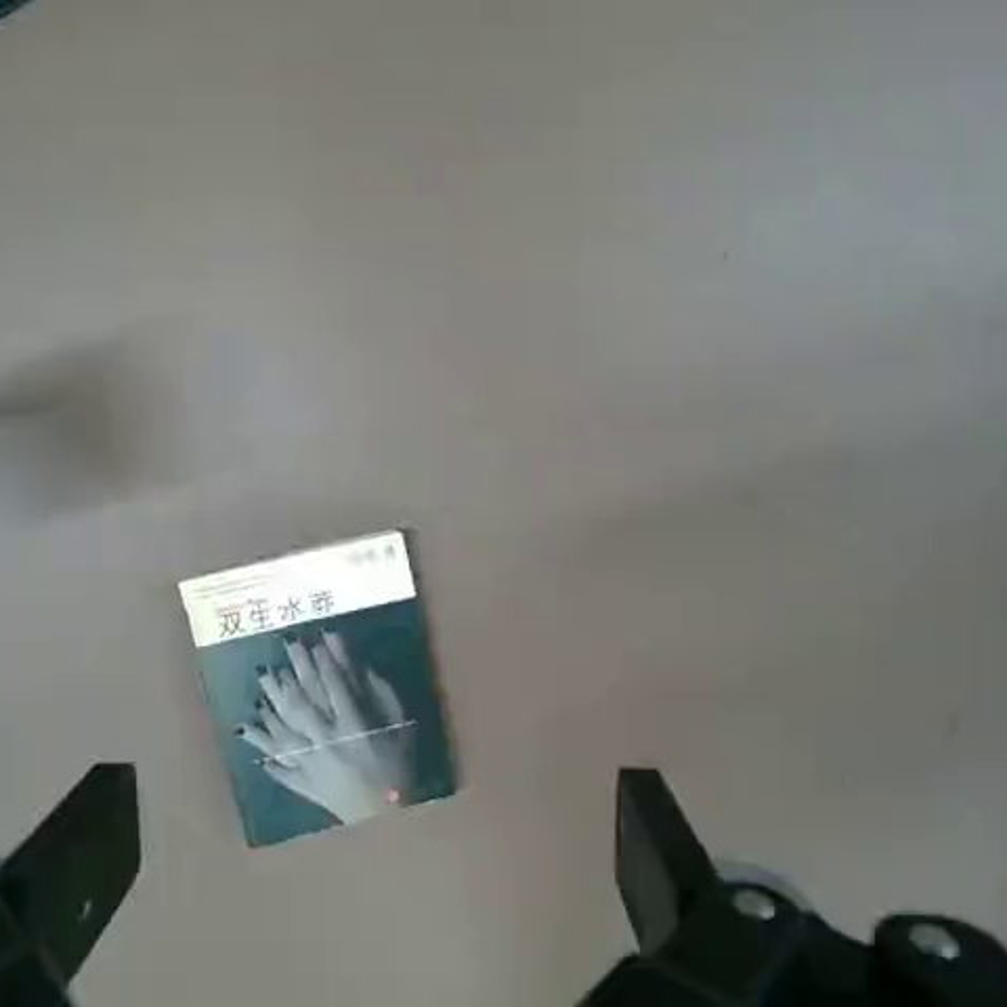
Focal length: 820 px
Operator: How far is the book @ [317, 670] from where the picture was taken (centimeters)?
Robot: approx. 60.2 centimeters
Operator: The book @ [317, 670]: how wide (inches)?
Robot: approx. 6.5 inches
